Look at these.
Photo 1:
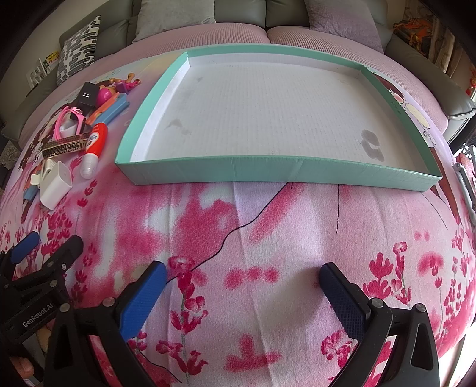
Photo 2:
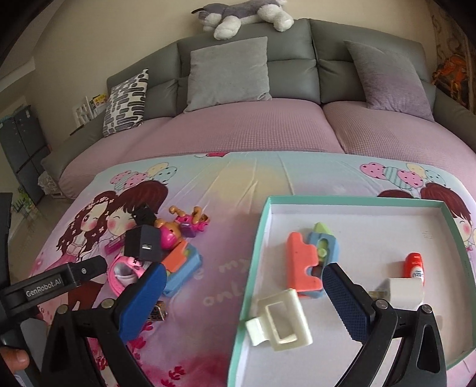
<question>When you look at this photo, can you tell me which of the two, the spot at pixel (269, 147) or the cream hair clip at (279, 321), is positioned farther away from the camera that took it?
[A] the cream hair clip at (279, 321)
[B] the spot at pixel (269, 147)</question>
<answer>[B] the spot at pixel (269, 147)</answer>
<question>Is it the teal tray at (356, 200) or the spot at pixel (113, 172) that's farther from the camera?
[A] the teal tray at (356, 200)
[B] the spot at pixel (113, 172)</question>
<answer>[B] the spot at pixel (113, 172)</answer>
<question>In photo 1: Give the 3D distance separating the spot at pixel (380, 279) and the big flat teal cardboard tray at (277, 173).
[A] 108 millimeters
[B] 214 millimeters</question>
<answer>[A] 108 millimeters</answer>
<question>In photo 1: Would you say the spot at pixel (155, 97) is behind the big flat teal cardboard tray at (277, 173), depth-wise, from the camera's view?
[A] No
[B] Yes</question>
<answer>[B] Yes</answer>
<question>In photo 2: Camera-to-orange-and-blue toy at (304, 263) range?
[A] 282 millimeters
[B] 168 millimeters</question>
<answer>[B] 168 millimeters</answer>
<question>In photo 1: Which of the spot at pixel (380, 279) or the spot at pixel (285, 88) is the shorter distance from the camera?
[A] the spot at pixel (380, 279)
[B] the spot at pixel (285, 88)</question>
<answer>[A] the spot at pixel (380, 279)</answer>
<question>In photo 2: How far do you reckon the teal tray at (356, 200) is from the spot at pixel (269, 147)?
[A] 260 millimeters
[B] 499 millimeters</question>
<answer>[A] 260 millimeters</answer>
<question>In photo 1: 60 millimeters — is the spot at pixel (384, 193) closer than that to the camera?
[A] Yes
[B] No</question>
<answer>[B] No</answer>
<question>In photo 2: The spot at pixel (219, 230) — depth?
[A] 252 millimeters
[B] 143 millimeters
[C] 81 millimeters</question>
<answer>[A] 252 millimeters</answer>
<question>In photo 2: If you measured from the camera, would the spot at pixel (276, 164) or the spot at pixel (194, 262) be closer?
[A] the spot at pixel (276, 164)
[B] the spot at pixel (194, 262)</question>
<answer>[B] the spot at pixel (194, 262)</answer>
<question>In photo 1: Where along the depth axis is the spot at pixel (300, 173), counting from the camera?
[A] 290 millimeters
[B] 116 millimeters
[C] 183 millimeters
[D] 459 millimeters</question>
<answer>[B] 116 millimeters</answer>
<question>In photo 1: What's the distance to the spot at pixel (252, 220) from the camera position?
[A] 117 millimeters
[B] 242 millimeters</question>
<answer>[A] 117 millimeters</answer>
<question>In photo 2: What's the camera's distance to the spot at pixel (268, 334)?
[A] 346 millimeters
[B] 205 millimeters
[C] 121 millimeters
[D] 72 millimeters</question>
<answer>[C] 121 millimeters</answer>
